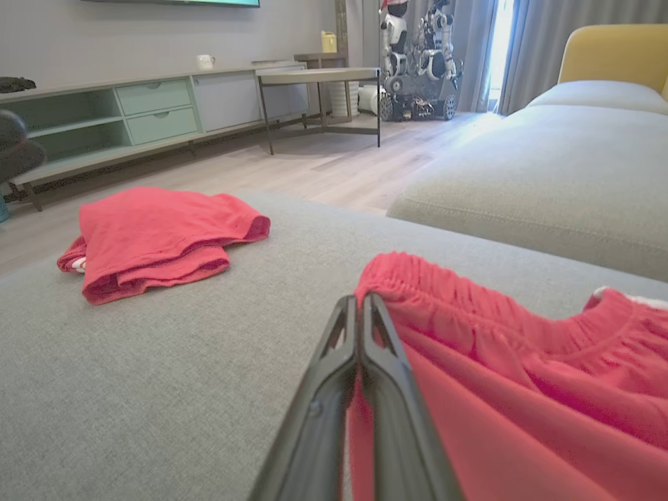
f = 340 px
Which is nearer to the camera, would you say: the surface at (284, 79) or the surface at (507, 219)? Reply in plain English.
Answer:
It's the surface at (507, 219).
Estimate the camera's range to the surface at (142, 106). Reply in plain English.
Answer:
Its depth is about 195 centimetres.
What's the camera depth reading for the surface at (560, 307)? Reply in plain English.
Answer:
Maybe 24 centimetres.
